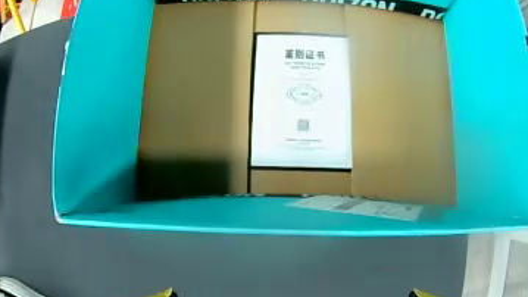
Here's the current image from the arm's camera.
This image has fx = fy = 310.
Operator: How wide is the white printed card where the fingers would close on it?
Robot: approx. 4.5 inches
